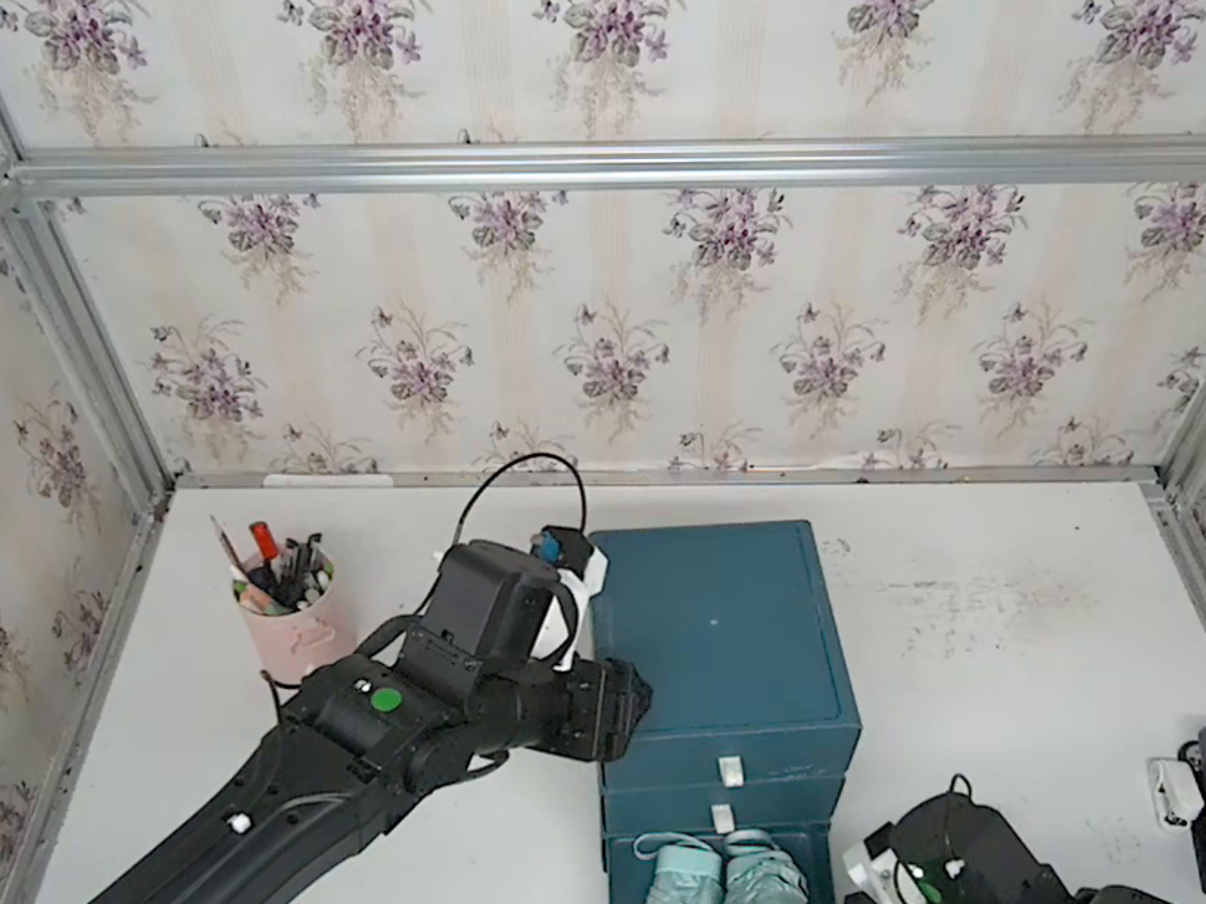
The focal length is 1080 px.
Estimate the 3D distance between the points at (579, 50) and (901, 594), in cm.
60.9
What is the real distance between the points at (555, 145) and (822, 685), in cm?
55.1
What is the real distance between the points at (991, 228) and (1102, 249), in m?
0.115
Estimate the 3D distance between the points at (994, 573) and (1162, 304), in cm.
32.2
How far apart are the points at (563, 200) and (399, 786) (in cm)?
67.2
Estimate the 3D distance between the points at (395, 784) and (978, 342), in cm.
86.8
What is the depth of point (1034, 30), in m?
0.911
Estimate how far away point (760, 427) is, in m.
1.242
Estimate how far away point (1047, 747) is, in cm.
100.8
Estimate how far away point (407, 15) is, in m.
0.892
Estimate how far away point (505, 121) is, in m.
0.967
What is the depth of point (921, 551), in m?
1.180
